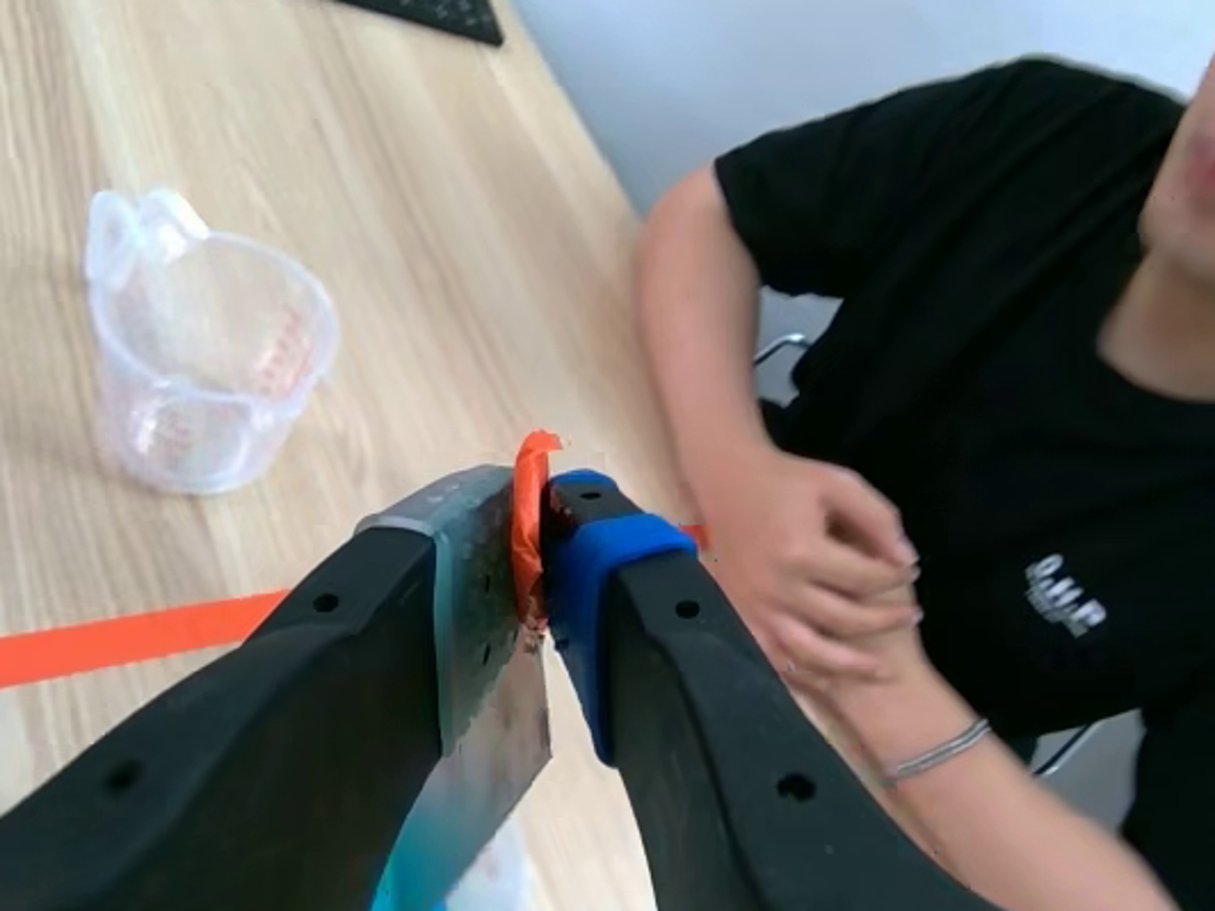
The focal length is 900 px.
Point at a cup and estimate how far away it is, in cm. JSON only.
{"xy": [218, 329], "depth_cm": 41.0}
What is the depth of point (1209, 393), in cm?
49.4
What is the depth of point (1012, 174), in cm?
55.6
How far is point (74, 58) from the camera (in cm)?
51.4
